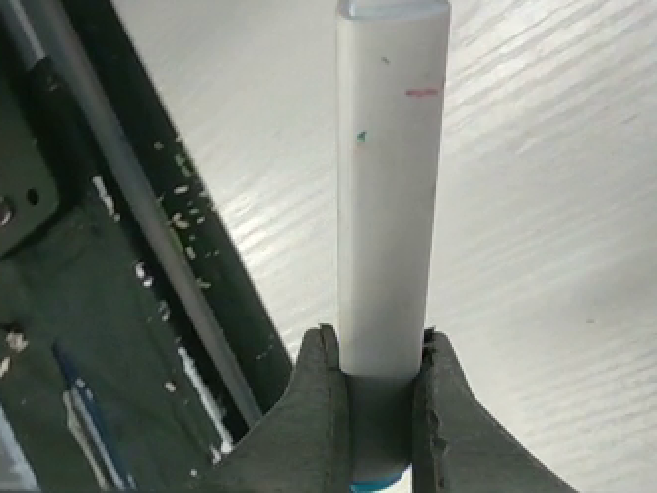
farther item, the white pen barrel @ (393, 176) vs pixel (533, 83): Pixel (533, 83)
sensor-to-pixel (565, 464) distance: 0.21 meters
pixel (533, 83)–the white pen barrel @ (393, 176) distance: 0.11 meters
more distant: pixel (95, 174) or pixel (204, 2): Pixel (95, 174)
